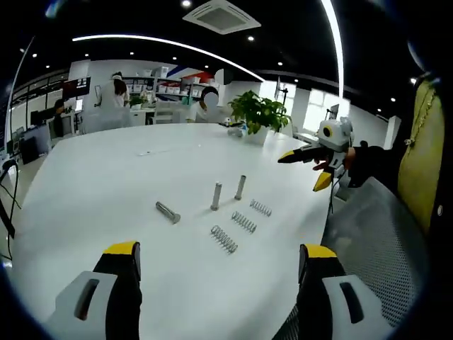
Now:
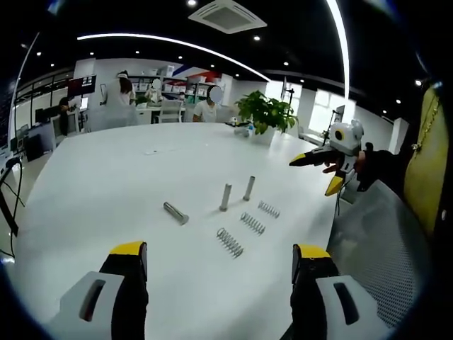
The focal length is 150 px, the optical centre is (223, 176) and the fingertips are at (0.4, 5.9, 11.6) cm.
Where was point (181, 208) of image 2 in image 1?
[172, 207]
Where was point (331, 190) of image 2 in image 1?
[319, 186]
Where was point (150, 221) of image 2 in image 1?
[143, 221]
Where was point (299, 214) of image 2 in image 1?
[291, 212]
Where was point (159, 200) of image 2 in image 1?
[152, 200]
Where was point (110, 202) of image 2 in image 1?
[104, 203]
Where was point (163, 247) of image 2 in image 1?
[157, 246]
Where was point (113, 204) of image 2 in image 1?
[107, 205]
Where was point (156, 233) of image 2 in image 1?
[149, 232]
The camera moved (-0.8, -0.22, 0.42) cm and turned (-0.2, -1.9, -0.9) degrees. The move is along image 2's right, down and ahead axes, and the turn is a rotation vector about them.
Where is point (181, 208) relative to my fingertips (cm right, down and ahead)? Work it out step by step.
Same point in image 1: (172, 207)
Lens distortion: small
With the camera's turn undone = (172, 207) rotated by (0.2, 1.9, 0.9) degrees = (177, 205)
Shift in x = 177 - 181 = -4 px, too small to triangulate
Depth ≈ 27.8 cm
Right of the camera ≈ -8.0 cm
Down from the camera ≈ 6.1 cm
Offset = (right, down, depth) - fingertips = (-8.0, 6.1, 27.8) - (0.4, 5.9, 11.6) = (-8.4, 0.2, 16.2) cm
Between the fingers? no
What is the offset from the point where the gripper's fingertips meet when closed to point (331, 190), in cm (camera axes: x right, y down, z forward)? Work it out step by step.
Same point in image 1: (319, 186)
Lens distortion: too large to triangulate
Depth ≈ 22.4 cm
Right of the camera ≈ 20.1 cm
Down from the camera ≈ 2.7 cm
Offset = (right, down, depth) - fingertips = (20.1, 2.7, 22.4) - (0.4, 5.9, 11.6) = (19.7, -3.2, 10.8) cm
Between the fingers? no
